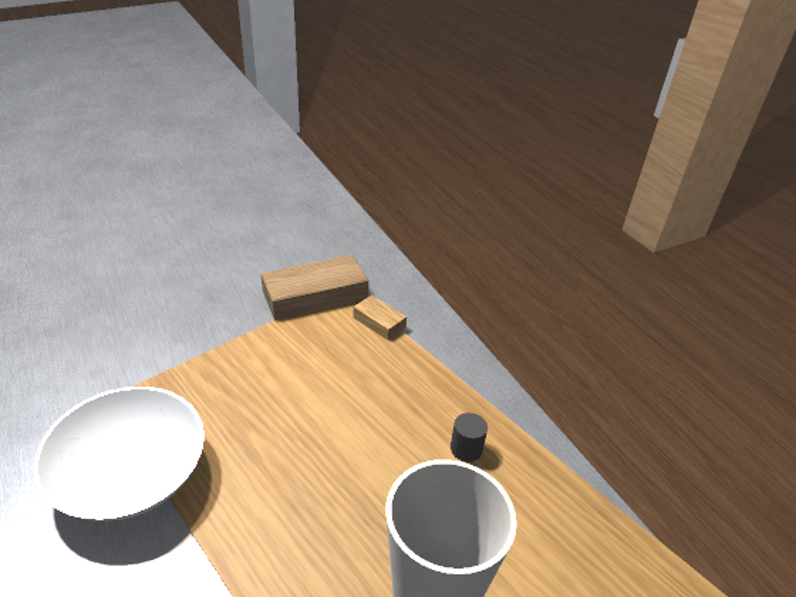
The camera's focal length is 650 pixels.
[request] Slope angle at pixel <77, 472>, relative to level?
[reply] 39 degrees
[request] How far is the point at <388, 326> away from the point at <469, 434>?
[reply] 15.0 cm
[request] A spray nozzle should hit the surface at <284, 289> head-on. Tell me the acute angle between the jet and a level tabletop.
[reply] 89 degrees
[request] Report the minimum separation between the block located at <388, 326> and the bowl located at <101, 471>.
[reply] 19.2 cm
